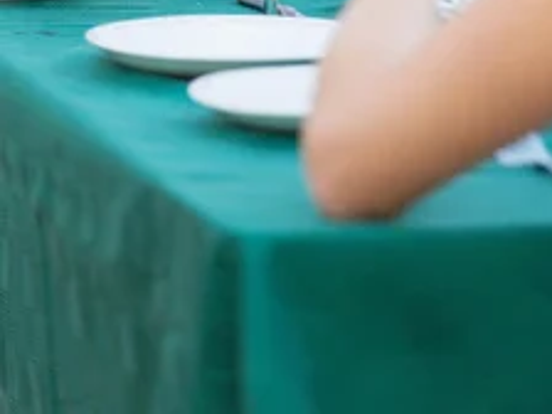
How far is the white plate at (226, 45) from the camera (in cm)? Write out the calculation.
Edges: (86, 40), (332, 34)
True size ~ 12.6 cm
Size in the image = sqrt((332 - 86)**2 + (40 - 34)**2) = 246 px
Focal length ~ 5550 px
Distance from the camera = focal length * true size / size in the image = 5550 * 12.6 / 246 = 284.3 cm
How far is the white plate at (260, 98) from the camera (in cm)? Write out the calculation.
Edges: (188, 92), (315, 92)
True size ~ 6.2 cm
Size in the image = 315 - 188 = 127 px
Distance from the camera = focal length * true size / size in the image = 5550 * 6.2 / 127 = 270.9 cm
